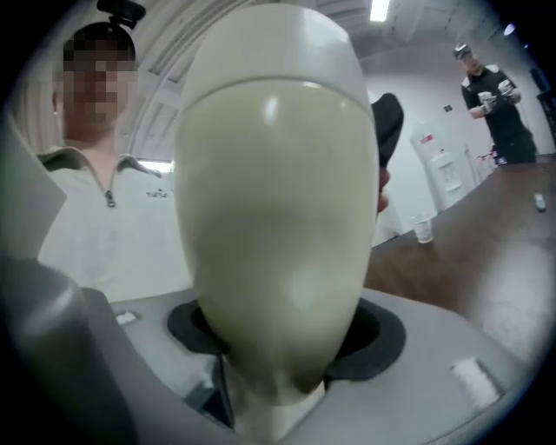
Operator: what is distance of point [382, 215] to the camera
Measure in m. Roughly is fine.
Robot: 1.36 meters.
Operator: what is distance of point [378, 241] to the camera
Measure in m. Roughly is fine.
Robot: 1.43 meters.
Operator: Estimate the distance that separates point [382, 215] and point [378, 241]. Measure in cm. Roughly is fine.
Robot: 32 centimeters.
